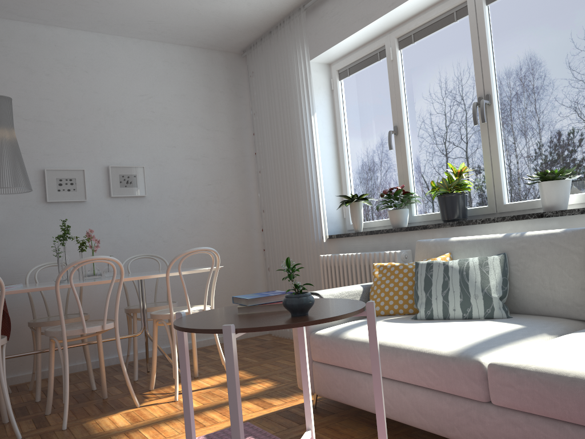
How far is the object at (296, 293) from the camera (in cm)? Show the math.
Opposite edges: (289, 256), (299, 316)
Physical size ≈ 17.9 cm
Size in pixels = sqrt((299 - 289)^2 + (316 - 256)^2) = 61 px
Focal length ≈ 510 px
Distance = focal length * physical size / size in pixels = 510 * 17.9 / 61 = 149.7 cm
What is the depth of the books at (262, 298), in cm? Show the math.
Opposite edges: (232, 302), (284, 295)
Physical size ≈ 17.9 cm
Size in pixels = sqrt((284 - 232)^2 + (302 - 295)^2) = 52 px
Distance = focal length * physical size / size in pixels = 510 * 17.9 / 52 = 175.6 cm
